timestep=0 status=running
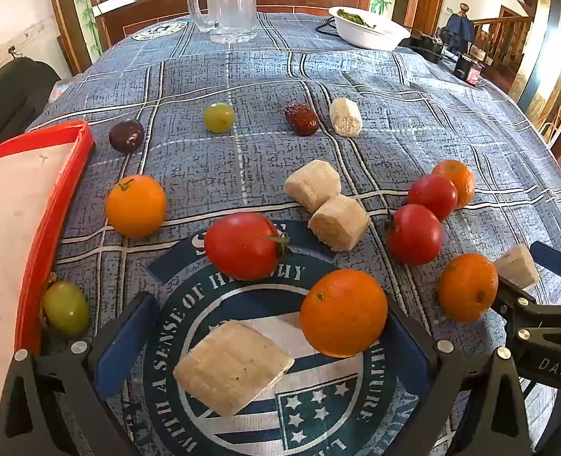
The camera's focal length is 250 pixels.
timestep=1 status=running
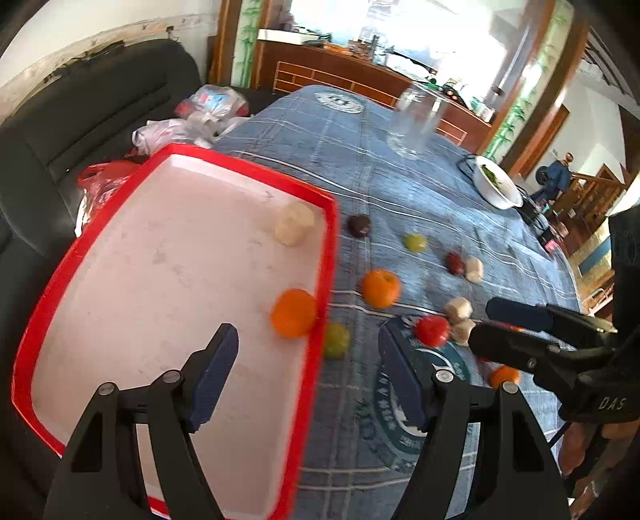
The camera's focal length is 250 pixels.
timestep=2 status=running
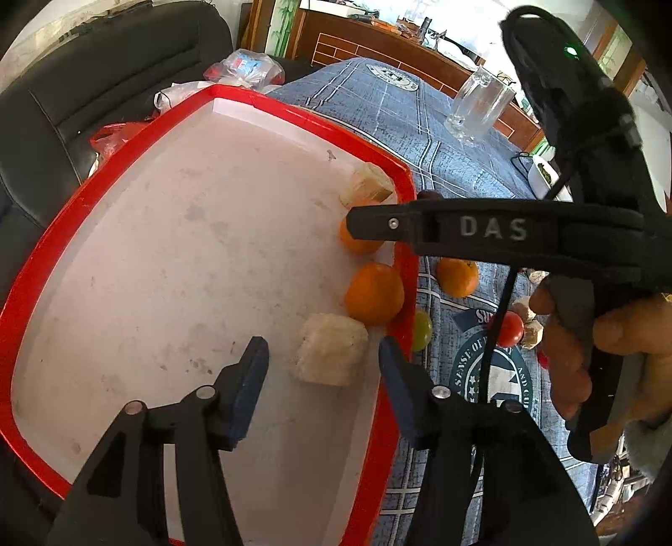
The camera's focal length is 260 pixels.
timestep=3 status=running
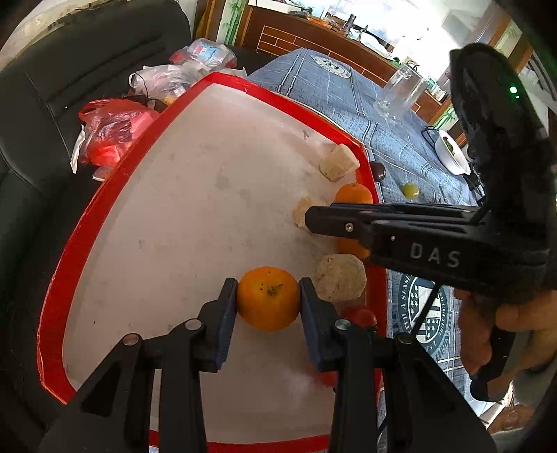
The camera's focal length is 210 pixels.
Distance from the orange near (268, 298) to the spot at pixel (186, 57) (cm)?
96.5 centimetres.

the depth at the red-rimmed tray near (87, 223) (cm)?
8.7 centimetres.

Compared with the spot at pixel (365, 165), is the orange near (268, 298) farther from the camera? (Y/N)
N.

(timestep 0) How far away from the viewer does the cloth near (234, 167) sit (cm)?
15.3 centimetres.

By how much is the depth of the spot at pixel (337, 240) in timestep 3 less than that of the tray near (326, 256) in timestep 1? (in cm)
3.8 centimetres.

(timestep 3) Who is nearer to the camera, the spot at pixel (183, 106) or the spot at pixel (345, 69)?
The spot at pixel (183, 106).

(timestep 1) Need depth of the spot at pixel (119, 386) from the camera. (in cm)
11.6 centimetres.

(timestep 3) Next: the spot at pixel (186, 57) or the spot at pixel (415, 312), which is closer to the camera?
The spot at pixel (415, 312).

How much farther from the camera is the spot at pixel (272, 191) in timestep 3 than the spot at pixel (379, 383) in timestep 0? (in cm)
8.4 centimetres.

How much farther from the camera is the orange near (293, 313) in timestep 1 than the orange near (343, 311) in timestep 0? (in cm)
8.1 centimetres.

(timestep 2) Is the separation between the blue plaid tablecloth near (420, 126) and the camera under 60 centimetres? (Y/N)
Y.

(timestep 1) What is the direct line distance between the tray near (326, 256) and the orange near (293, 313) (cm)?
7.0 centimetres.

